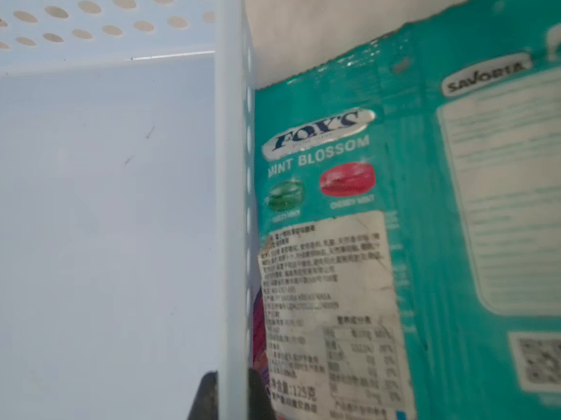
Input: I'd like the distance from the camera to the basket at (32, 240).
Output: 5.5 inches
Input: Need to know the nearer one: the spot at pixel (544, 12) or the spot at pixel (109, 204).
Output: the spot at pixel (544, 12)
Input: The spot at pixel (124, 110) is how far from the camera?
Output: 5.5 inches
